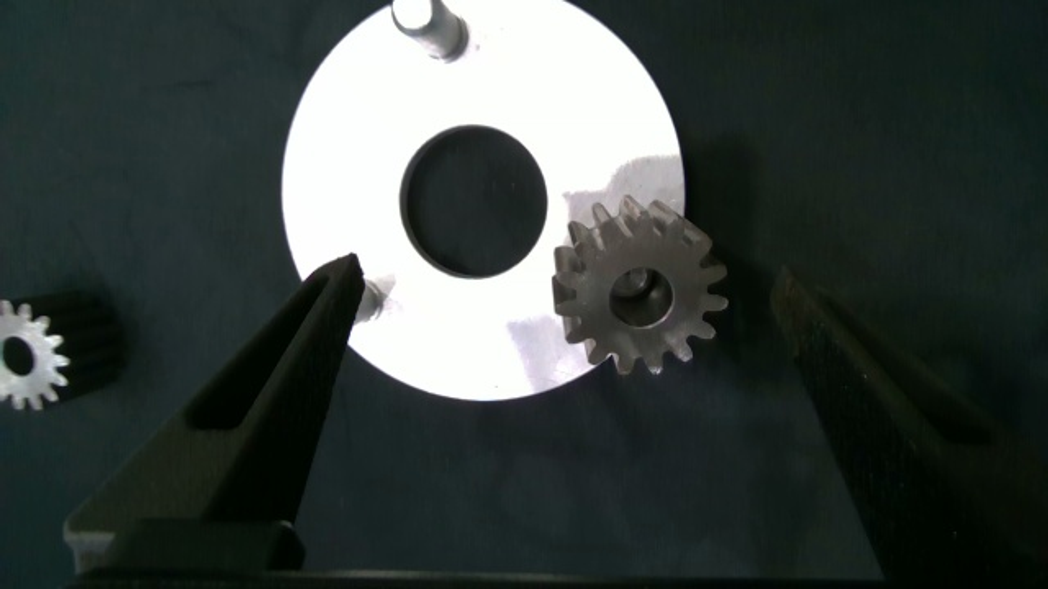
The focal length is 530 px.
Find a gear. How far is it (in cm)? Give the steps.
Pixel: (639, 270)
Edge pixels: (554, 285), (709, 285)
Apparent size = 709 - 554 = 155 px
Actual size: about 3.8 cm
Distance from the camera = focal length * actual size / apparent size = 530 * 3.8 / 155 = 13.0 cm
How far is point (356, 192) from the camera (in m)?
0.178
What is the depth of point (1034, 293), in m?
0.161
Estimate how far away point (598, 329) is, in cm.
13.2
